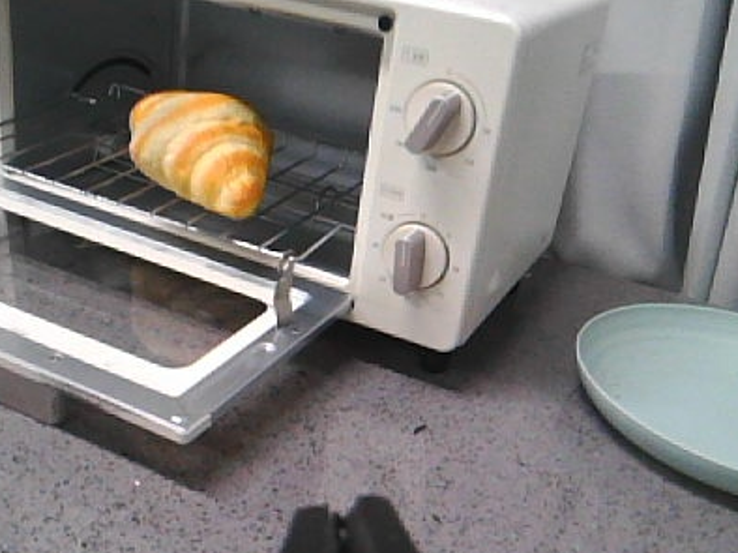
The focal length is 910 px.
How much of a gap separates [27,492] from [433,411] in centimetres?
21.1

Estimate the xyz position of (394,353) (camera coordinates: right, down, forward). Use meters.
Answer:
(0.015, 0.046, 0.548)

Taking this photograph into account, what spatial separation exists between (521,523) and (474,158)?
177 mm

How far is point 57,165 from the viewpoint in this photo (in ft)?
2.048

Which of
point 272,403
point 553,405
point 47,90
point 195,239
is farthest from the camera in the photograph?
point 47,90

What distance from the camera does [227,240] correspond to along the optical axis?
552mm

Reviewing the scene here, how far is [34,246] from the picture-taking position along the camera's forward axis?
609 mm

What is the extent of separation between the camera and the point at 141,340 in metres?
0.517

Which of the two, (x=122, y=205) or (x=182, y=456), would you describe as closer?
(x=182, y=456)

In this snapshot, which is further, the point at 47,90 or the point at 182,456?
the point at 47,90

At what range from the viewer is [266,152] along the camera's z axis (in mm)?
532

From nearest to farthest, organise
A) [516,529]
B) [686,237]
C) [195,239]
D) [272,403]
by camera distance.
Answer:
[516,529] < [272,403] < [195,239] < [686,237]

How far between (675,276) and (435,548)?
1.356ft

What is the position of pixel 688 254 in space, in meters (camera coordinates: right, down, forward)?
(0.245, -0.017, 0.715)

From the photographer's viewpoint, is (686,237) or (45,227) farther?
(686,237)

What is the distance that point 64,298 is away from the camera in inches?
21.59

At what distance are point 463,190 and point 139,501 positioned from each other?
0.712 ft

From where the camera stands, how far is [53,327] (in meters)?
0.450

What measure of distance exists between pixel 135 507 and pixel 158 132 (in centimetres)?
22.8

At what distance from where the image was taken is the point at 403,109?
470 mm

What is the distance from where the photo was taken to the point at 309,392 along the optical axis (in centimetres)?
49.2

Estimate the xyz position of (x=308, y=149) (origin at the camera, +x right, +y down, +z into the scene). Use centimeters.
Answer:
(-4.9, -10.2, 73.8)
